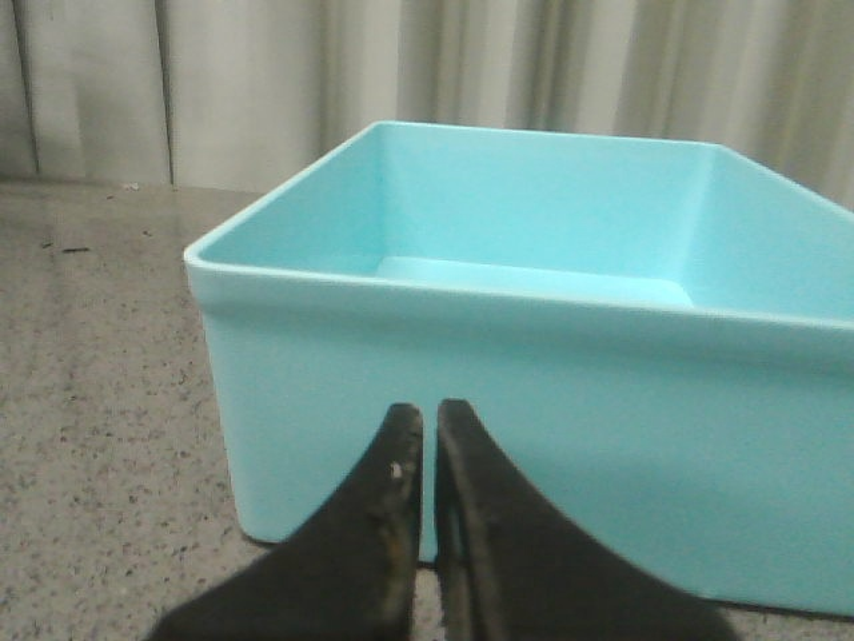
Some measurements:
the box at [635, 303] approach depth from the jaw tips:
2.5 inches
L/R of the box at [635, 303] w.r.t. gripper:
right
